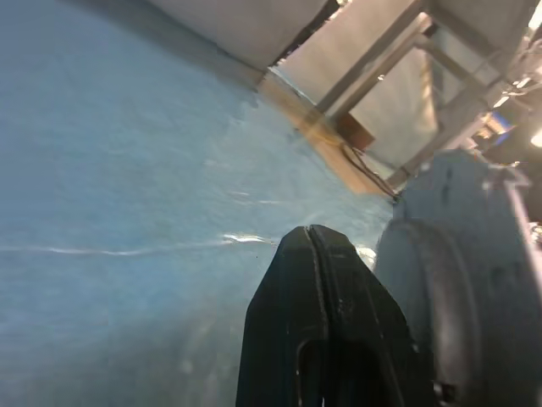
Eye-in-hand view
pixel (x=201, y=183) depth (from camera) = 0.22 meters
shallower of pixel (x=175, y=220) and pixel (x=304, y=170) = pixel (x=175, y=220)
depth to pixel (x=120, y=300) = 0.12 meters
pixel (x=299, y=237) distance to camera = 0.08 meters
